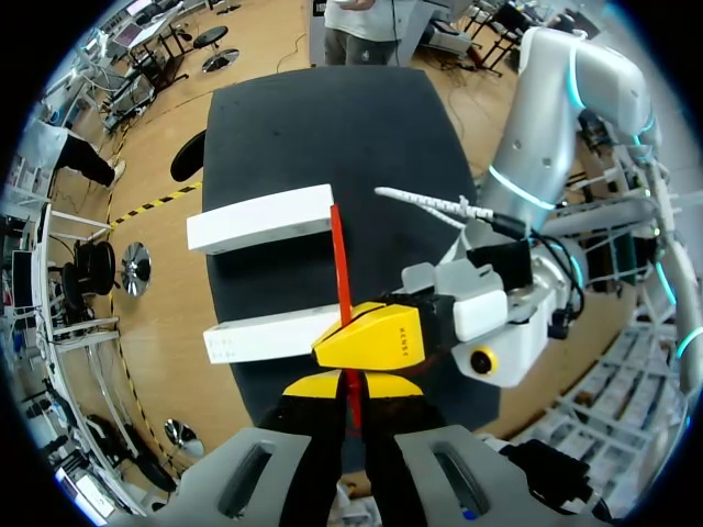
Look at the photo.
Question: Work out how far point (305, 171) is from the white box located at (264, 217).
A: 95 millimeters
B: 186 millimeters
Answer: B

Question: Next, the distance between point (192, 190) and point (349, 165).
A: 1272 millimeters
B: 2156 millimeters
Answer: A

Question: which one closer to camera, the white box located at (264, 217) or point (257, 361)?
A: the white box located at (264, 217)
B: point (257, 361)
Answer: A

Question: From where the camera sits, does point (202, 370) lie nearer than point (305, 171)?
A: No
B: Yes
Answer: A

